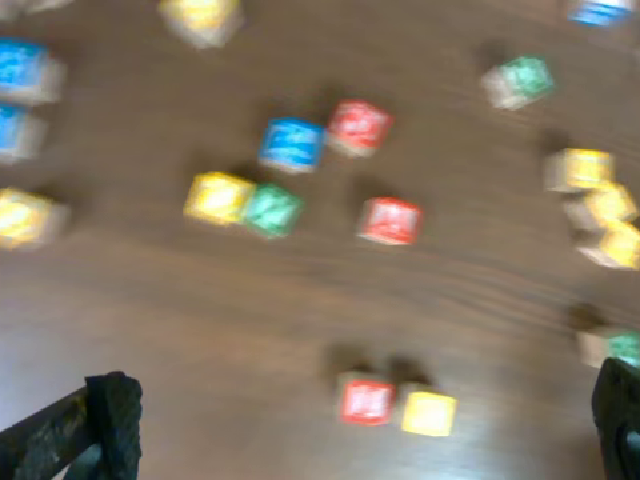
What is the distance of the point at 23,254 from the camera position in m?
0.33

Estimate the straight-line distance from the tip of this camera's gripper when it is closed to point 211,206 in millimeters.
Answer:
245

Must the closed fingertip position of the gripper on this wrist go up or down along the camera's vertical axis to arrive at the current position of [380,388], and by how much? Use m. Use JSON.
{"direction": "down", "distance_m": 0.078}

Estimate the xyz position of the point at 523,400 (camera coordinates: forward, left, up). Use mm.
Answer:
(362, -177, -140)

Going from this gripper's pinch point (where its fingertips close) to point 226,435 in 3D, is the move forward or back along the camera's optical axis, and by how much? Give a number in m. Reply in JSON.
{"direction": "back", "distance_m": 0.023}

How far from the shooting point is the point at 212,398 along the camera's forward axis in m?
0.34

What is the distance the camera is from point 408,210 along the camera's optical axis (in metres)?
0.33

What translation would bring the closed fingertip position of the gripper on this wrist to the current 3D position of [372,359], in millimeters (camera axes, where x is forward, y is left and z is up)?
(258, -37, -64)

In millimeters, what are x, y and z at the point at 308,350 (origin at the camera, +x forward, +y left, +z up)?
(349, 8, -88)

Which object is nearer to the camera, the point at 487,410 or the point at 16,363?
the point at 487,410

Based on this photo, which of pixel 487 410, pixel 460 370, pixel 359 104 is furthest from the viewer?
pixel 460 370

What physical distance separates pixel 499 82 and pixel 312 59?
0.16m

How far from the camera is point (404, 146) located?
0.36 meters

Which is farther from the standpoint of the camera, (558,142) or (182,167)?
(558,142)

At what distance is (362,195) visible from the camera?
0.36m

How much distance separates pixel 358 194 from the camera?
358mm

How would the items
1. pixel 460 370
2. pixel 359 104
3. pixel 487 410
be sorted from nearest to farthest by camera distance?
pixel 487 410, pixel 359 104, pixel 460 370

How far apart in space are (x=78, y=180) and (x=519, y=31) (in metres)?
0.39

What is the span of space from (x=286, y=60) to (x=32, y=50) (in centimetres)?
17.7

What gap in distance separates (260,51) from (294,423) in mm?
301

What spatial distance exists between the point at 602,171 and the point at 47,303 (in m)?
0.45

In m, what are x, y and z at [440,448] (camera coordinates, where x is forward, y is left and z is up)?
(0.354, -0.102, -0.175)

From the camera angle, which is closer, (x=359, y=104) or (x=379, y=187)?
(x=359, y=104)

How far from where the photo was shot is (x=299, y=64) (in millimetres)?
359

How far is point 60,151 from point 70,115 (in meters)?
0.03

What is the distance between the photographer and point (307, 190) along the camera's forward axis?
0.35 meters

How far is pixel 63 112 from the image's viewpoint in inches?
13.43
